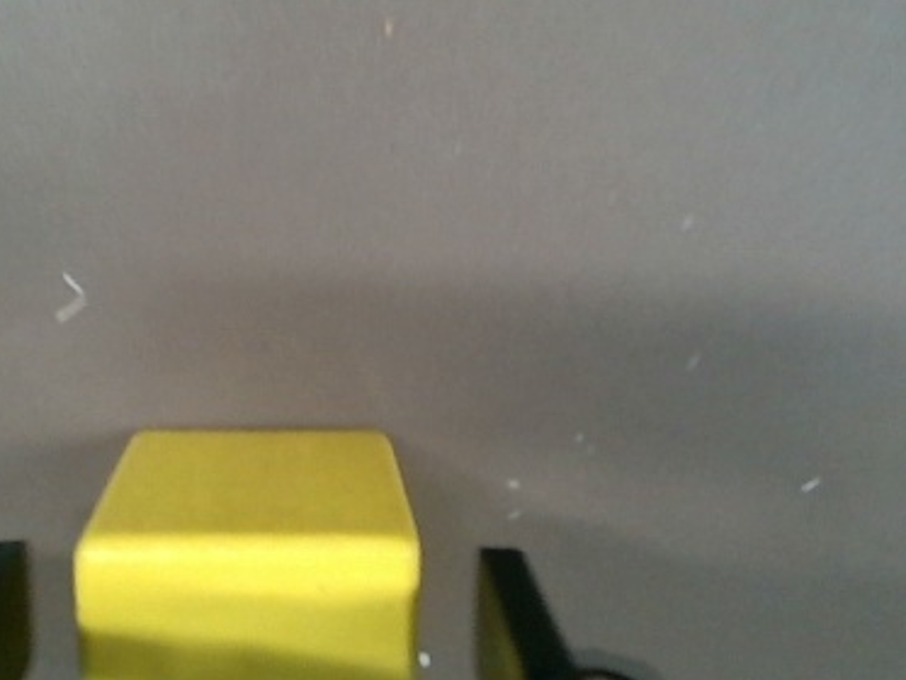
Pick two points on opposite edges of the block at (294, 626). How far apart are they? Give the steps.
Real span ≈ 4.8 cm
Opposite edges: (81, 626), (414, 626)
Span in pixels = 414 - 81 = 333 px
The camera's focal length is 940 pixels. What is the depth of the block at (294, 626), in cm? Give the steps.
Distance = focal length · real span / span in pixels = 940 · 4.8 / 333 = 13.5 cm
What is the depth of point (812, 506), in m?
0.185
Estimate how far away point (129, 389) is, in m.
0.180
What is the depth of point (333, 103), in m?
0.173
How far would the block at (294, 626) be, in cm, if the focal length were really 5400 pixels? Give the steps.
Distance = focal length · real span / span in pixels = 5400 · 4.8 / 333 = 77.8 cm
